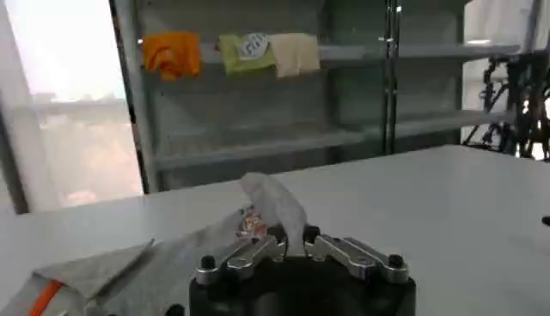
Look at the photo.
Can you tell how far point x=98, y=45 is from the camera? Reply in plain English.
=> 1366mm or so.
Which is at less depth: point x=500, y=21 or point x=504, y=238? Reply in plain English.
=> Point x=504, y=238 is closer to the camera.
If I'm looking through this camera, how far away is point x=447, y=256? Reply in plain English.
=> The depth is 292mm.
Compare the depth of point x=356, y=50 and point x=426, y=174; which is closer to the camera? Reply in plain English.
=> Should be point x=426, y=174.
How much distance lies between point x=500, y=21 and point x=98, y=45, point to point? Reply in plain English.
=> My estimate is 2505mm.
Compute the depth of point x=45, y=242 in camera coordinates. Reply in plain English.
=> Looks like 366mm.
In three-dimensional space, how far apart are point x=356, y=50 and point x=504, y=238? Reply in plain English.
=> Looks like 1038mm.
